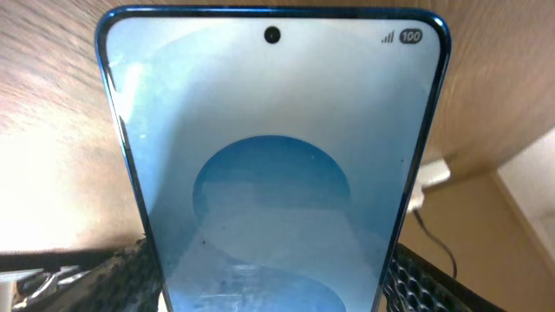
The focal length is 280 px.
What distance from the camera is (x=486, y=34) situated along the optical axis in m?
0.183

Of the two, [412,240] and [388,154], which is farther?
[412,240]

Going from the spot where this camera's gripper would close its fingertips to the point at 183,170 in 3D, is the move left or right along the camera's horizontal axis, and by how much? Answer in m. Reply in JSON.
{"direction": "left", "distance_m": 0.023}

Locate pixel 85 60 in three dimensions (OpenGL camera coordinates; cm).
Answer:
(-8.5, 4.2, -12.3)

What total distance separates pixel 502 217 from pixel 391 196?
91.8 centimetres

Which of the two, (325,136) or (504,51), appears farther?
(504,51)

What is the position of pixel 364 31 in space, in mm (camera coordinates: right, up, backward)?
(17, 25, -57)

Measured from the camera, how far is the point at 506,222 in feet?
2.484

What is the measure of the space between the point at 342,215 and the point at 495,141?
0.515 metres

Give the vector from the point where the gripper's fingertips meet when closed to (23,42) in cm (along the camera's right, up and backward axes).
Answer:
(-9.8, 7.8, -1.3)

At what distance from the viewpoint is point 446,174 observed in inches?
18.63

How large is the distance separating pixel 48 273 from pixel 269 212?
18.03 inches

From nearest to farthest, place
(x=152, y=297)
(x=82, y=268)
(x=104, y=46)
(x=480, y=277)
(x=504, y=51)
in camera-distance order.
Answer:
1. (x=104, y=46)
2. (x=152, y=297)
3. (x=504, y=51)
4. (x=82, y=268)
5. (x=480, y=277)

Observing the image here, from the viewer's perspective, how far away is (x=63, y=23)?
0.348ft

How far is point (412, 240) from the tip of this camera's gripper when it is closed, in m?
0.859

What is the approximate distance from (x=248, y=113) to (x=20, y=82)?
12.5 cm

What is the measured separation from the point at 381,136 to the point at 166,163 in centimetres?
5.4

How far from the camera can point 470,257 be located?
0.762 metres

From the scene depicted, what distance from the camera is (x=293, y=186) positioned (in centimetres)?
7.4

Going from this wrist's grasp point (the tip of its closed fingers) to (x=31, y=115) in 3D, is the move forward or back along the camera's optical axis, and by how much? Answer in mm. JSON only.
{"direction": "forward", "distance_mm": 48}

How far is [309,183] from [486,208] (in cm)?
92.6

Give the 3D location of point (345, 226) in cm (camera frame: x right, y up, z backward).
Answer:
(1.9, -2.0, -7.9)

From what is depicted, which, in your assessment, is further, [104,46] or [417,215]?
[417,215]

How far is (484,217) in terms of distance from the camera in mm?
779

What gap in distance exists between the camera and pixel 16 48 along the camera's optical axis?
11.0cm

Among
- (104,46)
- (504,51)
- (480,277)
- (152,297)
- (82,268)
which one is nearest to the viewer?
(104,46)

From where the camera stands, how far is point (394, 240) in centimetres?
8.3
